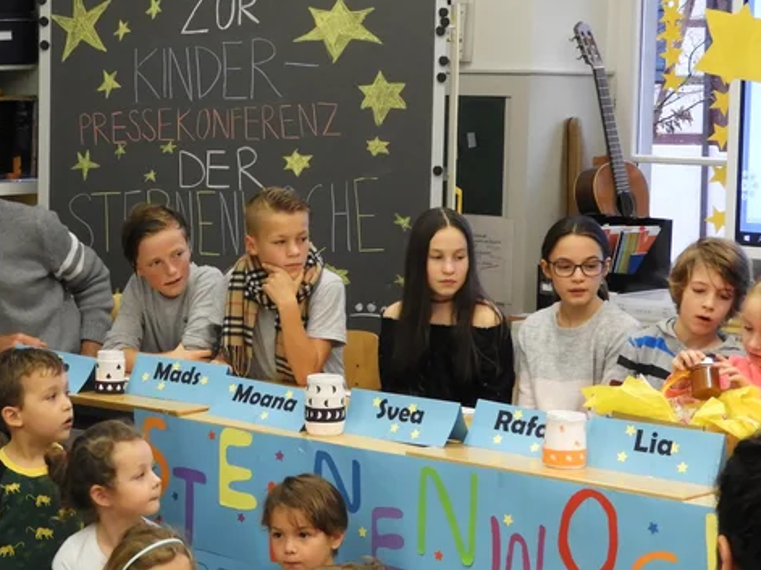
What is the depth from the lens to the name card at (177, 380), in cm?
351.6
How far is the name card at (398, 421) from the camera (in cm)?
308.0
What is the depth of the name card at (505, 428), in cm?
296.7
